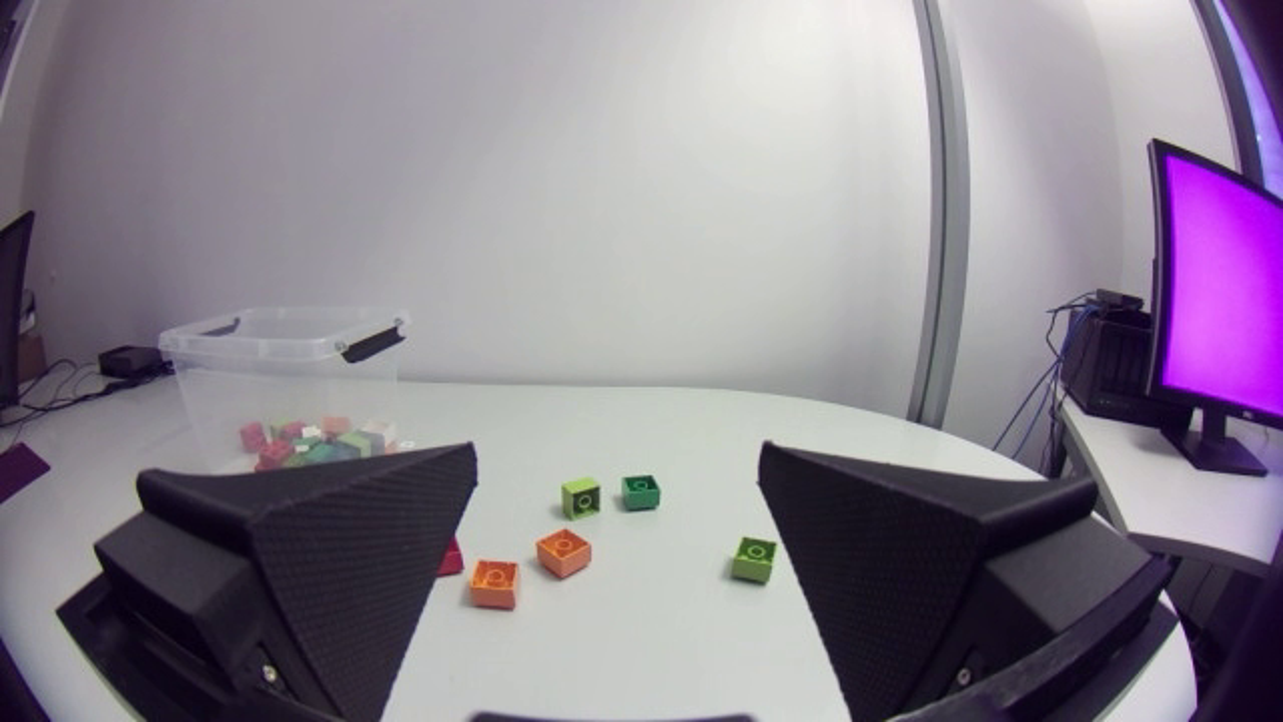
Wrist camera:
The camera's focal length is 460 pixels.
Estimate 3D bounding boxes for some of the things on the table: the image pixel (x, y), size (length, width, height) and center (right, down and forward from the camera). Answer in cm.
orange toy block: [492, 584]; [3.1, 3.1, 2.4]; [-10.4, 16.6, 29.0] cm

